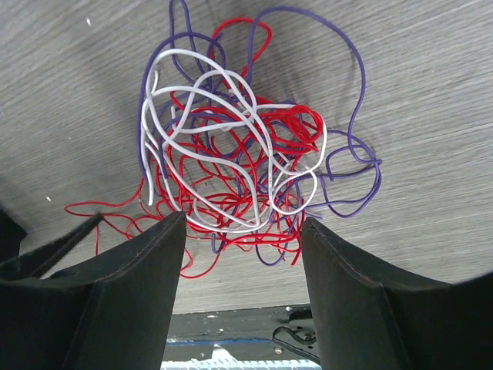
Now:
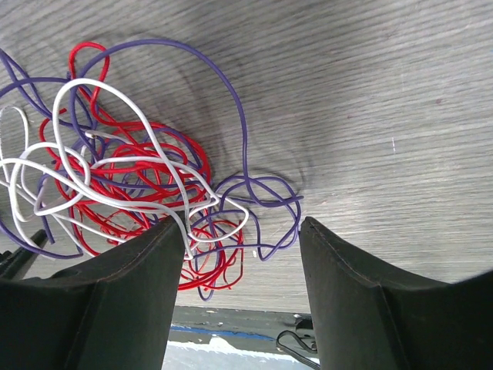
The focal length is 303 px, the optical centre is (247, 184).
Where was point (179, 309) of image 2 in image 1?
[181, 318]
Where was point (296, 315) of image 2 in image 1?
[287, 308]
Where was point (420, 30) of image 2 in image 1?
[332, 51]
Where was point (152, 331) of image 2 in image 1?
on the gripper
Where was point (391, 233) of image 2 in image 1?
[349, 207]
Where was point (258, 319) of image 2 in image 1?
[255, 319]
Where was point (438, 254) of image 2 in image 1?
[388, 223]
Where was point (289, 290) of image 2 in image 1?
[278, 278]
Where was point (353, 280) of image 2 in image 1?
on the gripper
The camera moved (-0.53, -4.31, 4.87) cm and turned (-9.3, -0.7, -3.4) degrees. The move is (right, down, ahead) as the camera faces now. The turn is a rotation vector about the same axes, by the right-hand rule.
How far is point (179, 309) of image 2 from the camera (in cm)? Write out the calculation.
Match in image 1: (181, 318)
Lens distortion: small
Corrected for the turn = (181, 318) rotated by (9.3, 0.7, 3.4) degrees = (182, 259)
Shift in y = 259 - 309 = -50 px
Pixels from centre = 259 - 184 = 75 px
Depth = (focal length * move down - pixels from centre * move ahead) / shift = (303 * (-4.31) - 75 * 4.87) / (-50) = (-1305.93 - 365.25) / (-50) = -1671.18 / (-50) = 33.4 cm
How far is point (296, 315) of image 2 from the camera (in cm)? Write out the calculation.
Match in image 1: (287, 308)
Lens distortion: small
Corrected for the turn = (287, 308) rotated by (9.3, 0.7, 3.4) degrees = (283, 256)
Shift in y = 256 - 315 = -59 px
Pixels from centre = 256 - 184 = 72 px
Depth = (focal length * move down - pixels from centre * move ahead) / shift = (303 * (-4.31) - 72 * 4.87) / (-59) = (-1305.93 - 350.64) / (-59) = -1656.57 / (-59) = 28.1 cm
